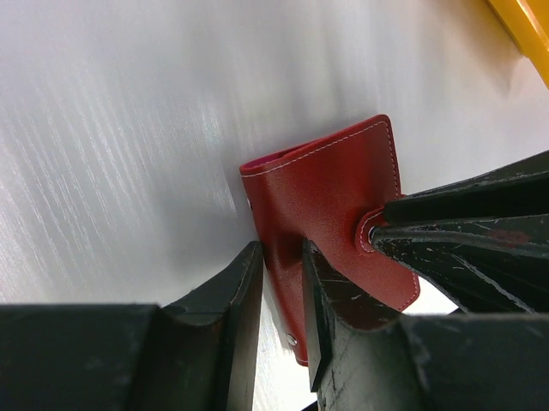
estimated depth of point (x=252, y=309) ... 92 mm
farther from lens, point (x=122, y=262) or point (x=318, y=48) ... Point (x=318, y=48)
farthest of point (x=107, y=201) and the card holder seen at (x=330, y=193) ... The card holder seen at (x=330, y=193)
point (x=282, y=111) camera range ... 144 mm
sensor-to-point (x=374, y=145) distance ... 155 mm
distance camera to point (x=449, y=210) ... 136 mm
